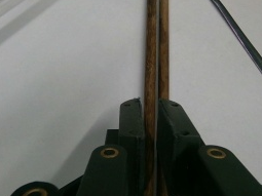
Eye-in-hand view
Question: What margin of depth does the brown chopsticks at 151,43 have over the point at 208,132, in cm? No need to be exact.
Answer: 2 cm

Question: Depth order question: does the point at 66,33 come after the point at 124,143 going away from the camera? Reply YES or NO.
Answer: YES

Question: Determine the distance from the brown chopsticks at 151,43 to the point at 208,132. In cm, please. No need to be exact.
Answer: 7 cm

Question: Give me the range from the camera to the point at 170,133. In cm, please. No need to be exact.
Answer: 8 cm

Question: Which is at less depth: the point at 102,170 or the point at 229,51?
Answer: the point at 102,170

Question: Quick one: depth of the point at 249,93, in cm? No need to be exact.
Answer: 14 cm

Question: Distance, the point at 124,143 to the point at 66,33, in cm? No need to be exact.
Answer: 10 cm

